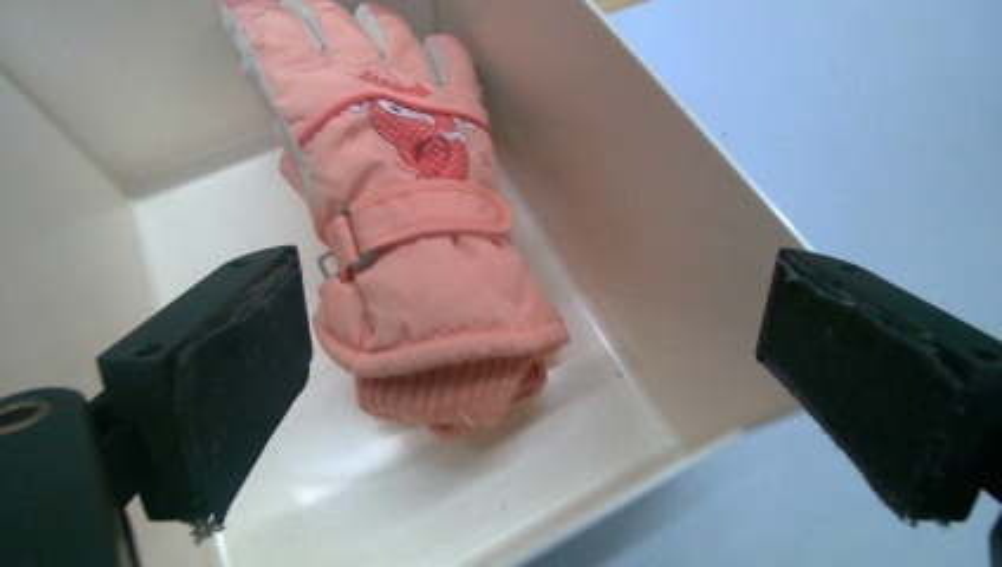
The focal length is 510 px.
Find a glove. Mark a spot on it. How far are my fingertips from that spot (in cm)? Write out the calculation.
Where the fingertips would meet: at (523, 261), depth ≈ 10.8 cm
Glove: at (436, 320), depth ≈ 17.1 cm
Ahead = object depth - fingertip depth = 17.1 - 10.8 = 6.3 cm
Right of the fingertips ≈ -2.6 cm
Down from the fingertips ≈ 1.7 cm
Distance = sqrt(ahead^2 + right^2 + down^2) = sqrt(6.3^2 + (-2.6)^2 + 1.7^2) = 7.0 cm
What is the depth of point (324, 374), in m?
0.251
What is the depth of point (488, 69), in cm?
26.9
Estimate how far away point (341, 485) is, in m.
0.229
